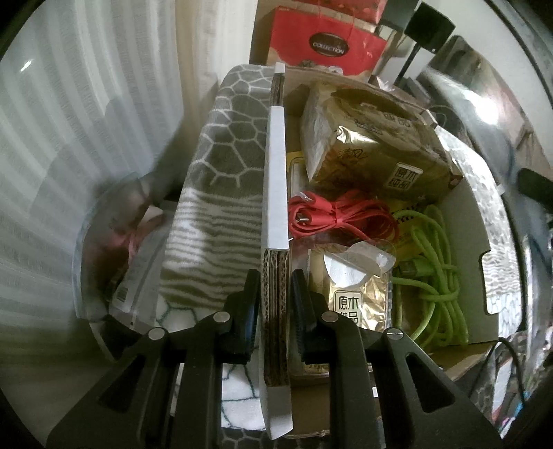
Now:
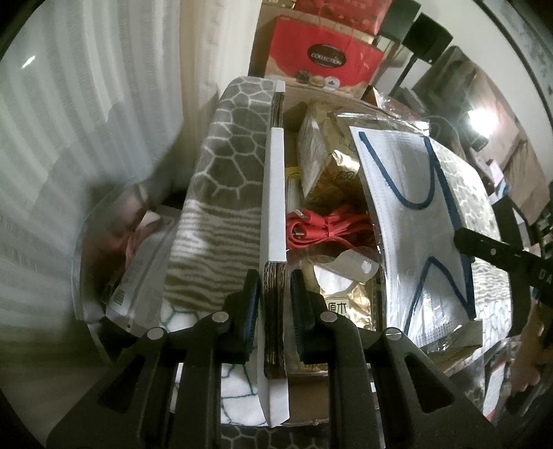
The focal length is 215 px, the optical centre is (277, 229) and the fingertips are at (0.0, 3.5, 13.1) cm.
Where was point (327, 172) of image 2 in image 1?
[333, 151]
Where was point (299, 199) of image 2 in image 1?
[303, 185]
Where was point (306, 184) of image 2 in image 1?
[310, 167]
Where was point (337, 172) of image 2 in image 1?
[343, 151]
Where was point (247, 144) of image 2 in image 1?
[248, 130]
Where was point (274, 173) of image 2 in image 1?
[274, 152]
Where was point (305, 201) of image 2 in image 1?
[310, 185]
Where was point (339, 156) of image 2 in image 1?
[345, 132]
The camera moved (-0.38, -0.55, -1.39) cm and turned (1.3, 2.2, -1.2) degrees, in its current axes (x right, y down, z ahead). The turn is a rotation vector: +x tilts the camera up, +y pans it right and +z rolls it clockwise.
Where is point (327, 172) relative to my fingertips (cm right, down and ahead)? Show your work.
In image 1: (333, 151)
Lens distortion: too large to triangulate
Estimated depth ≈ 14.6 cm
Right of the camera ≈ 3.6 cm
Down from the camera ≈ -4.0 cm
From the fingertips = (right, down, depth) − fingertips = (3.6, -4.0, 14.6) − (0.0, 3.5, 13.1) = (3.6, -7.5, 1.5) cm
If I closed now, would that point be between the fingertips? no
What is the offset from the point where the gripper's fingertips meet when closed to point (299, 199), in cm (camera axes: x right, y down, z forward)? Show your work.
In image 1: (303, 185)
Lens distortion: small
Corrected for the turn = (303, 185) rotated by (-1.3, -2.2, 1.2) degrees = (295, 191)
Parallax in y = 191 − 199 = -8 px, too small to triangulate
Estimated depth ≈ 18.0 cm
Right of the camera = (x − centre x) × depth / focal length = (299 − 277) × 18.0 / 215 = 1.8 cm
Down from the camera = (y − centre y) × depth / focal length = (199 − 229) × 18.0 / 215 = -2.5 cm
From the fingertips = (right, down, depth) − fingertips = (1.8, -2.5, 18.0) − (0.0, 3.5, 13.1) = (1.8, -6.0, 4.9) cm
If I closed now, would that point be between the fingertips? no
